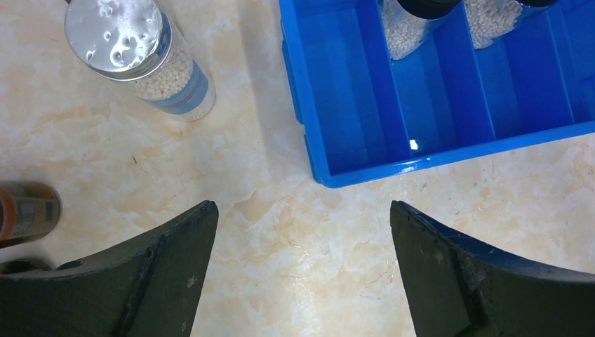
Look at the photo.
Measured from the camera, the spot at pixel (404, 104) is 33.9 centimeters away.
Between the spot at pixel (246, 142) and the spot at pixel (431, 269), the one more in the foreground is the spot at pixel (431, 269).
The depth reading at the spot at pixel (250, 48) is 33.4 centimeters.
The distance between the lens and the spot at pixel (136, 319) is 7.7 centimeters.
